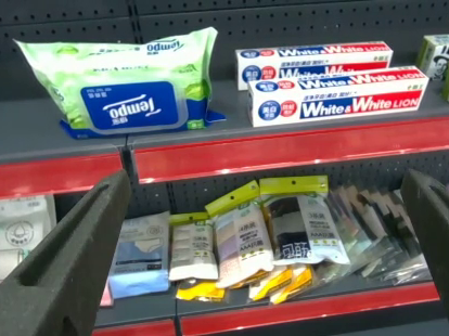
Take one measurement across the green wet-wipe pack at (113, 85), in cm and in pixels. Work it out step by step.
Real span: about 16.7 cm
Opposite edges: (47, 90), (208, 78)
Span in pixels = sqrt((208 - 47)^2 + (90 - 78)^2) = 161 px
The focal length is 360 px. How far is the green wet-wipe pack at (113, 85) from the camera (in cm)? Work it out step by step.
Depth = focal length * real span / span in pixels = 360 * 16.7 / 161 = 37.3 cm
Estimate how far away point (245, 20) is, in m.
0.599
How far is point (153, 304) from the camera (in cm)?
71.6
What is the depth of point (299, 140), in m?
0.415
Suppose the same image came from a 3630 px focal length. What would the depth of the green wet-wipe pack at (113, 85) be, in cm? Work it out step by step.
Depth = focal length * real span / span in pixels = 3630 * 16.7 / 161 = 376.5 cm
